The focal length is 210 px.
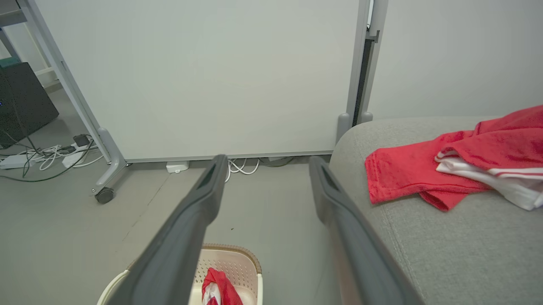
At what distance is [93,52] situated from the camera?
649mm

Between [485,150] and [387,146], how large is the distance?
135 millimetres

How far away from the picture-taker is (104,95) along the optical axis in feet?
2.410

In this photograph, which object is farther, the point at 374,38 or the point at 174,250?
the point at 374,38

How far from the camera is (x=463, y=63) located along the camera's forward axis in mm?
607

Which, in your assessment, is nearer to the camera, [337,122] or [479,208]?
[479,208]

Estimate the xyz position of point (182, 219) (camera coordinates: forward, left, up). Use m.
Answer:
(0.069, 0.029, -0.023)

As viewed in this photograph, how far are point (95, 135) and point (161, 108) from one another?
473 millimetres

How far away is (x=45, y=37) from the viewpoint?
62.7 centimetres

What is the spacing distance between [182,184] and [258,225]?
390 millimetres

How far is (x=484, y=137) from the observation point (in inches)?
10.11

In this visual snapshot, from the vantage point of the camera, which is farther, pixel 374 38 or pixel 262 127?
pixel 262 127

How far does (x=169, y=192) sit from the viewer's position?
82.5cm

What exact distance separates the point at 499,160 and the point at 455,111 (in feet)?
2.037

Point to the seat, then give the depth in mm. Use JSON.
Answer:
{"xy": [424, 254], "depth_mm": 216}

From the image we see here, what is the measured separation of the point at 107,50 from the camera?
644 millimetres

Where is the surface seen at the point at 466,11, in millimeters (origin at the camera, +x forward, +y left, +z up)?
(528, -539, 383)

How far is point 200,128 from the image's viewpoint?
798 millimetres
